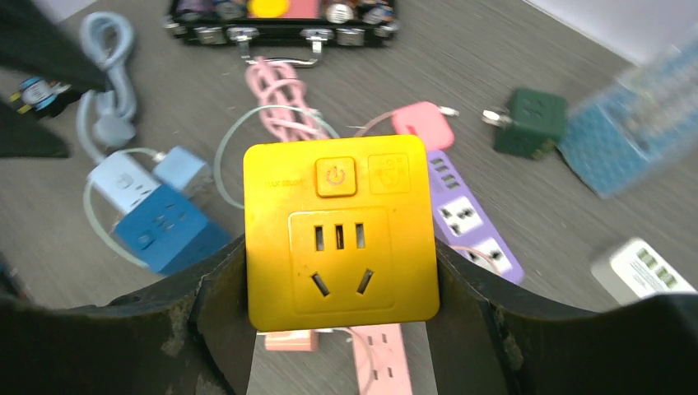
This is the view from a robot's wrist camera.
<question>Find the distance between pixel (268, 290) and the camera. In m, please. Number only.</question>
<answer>0.109</answer>
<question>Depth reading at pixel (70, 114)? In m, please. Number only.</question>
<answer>0.440</answer>
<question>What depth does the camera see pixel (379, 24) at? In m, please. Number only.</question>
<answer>0.450</answer>
